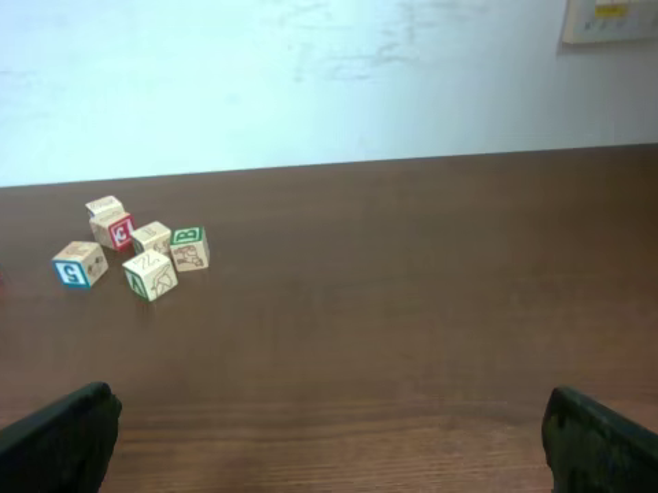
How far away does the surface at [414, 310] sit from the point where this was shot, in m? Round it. 0.37 metres
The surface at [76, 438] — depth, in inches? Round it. 3 inches
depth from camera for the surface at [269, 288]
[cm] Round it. 40 centimetres
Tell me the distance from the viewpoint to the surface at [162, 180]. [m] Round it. 0.61 metres
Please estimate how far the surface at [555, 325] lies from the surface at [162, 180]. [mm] 504 millimetres
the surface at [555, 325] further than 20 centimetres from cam Yes
